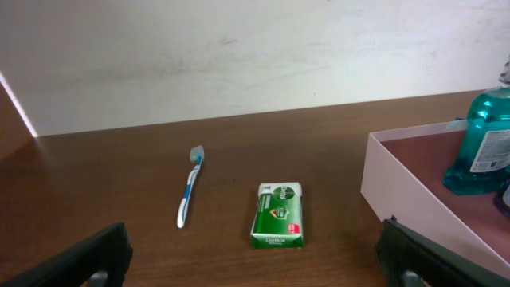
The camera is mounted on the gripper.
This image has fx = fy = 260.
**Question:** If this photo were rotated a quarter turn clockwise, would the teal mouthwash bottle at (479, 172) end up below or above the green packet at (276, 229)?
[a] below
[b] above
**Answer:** [a]

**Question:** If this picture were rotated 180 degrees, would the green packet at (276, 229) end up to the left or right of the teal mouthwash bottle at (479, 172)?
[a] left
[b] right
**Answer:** [b]

